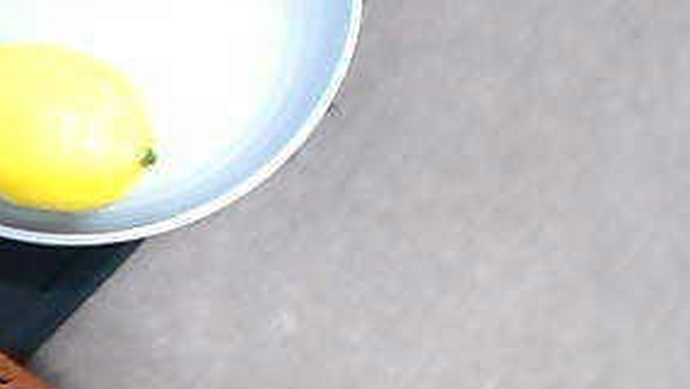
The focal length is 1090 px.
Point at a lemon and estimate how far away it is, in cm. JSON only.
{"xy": [39, 124], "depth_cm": 36.1}
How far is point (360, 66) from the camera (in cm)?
42.6
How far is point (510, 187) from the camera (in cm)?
40.9
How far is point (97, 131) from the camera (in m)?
0.364
